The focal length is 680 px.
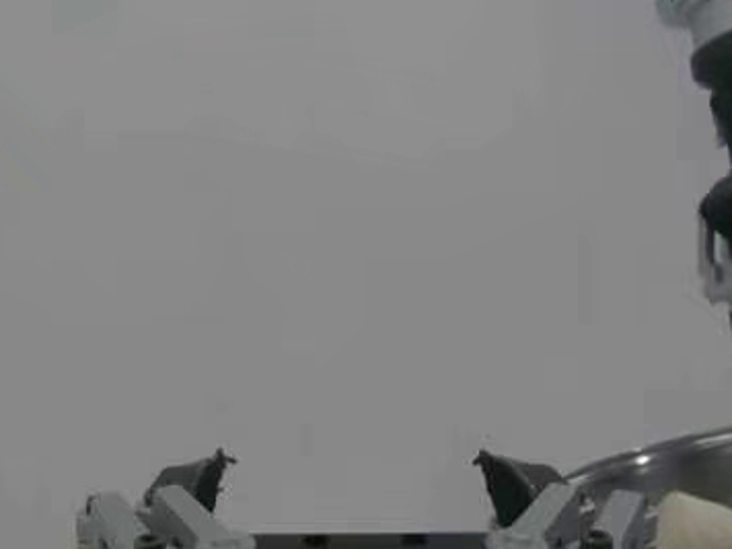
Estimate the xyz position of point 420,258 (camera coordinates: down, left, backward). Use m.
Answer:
(-0.017, -0.058, -0.744)

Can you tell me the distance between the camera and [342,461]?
27.44 inches

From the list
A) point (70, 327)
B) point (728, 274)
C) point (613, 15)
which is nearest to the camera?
point (728, 274)

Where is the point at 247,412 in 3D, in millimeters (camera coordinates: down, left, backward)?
(143, 124, -690)

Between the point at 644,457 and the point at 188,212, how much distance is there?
0.488 meters

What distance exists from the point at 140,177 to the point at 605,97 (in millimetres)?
532

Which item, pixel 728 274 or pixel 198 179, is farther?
pixel 198 179

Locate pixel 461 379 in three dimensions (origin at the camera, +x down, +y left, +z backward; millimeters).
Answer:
(113, -101, -728)

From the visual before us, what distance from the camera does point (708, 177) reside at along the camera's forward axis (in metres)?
0.814

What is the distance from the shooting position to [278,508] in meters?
0.681

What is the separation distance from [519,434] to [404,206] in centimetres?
27.4

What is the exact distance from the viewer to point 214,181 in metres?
0.721

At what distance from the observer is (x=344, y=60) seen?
2.503 feet

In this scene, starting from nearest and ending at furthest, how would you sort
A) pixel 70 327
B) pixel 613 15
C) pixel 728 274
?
1. pixel 728 274
2. pixel 70 327
3. pixel 613 15

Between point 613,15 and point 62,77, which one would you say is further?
point 613,15

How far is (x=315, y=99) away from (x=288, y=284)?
0.677 feet

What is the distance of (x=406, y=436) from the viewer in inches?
27.97

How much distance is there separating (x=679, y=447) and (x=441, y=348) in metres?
0.275

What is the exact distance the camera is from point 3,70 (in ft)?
2.292

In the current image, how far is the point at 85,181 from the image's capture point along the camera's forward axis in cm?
69.7

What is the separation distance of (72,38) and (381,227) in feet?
1.275

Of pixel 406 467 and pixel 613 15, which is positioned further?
pixel 613 15

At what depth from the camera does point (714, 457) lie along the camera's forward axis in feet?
1.630
